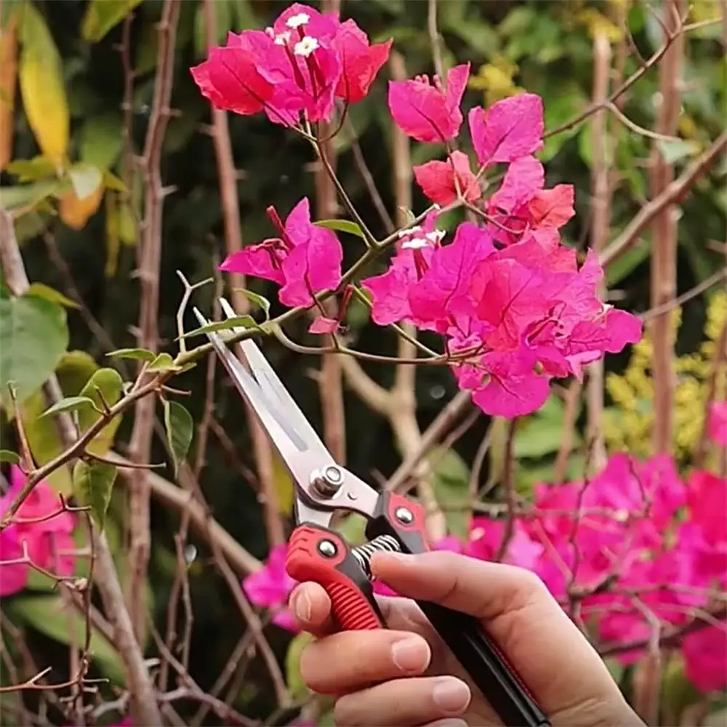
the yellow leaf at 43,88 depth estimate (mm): 835
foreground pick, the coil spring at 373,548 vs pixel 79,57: coil spring at 373,548
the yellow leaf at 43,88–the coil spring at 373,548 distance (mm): 386
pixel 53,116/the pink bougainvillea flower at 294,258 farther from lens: pixel 53,116
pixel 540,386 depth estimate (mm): 498
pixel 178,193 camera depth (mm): 1009
